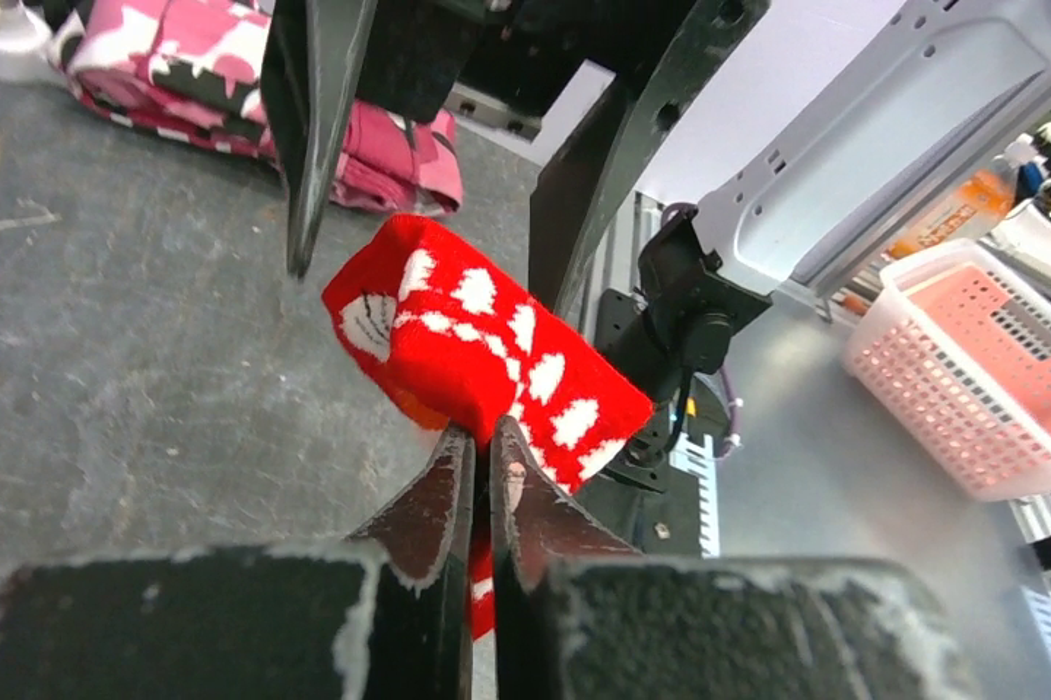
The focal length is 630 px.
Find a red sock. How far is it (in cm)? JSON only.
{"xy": [450, 336], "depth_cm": 13.5}
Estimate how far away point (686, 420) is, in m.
0.531
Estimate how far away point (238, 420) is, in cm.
37.0
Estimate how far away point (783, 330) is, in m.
0.684
